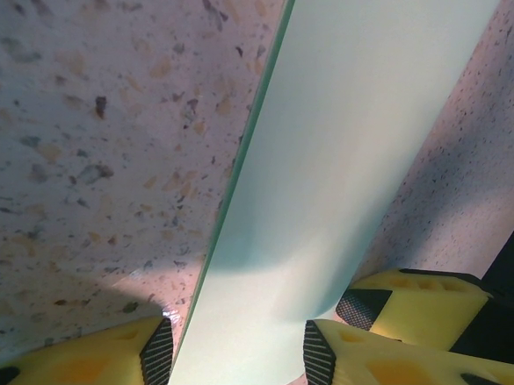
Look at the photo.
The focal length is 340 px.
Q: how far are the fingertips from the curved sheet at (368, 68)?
8.2cm.

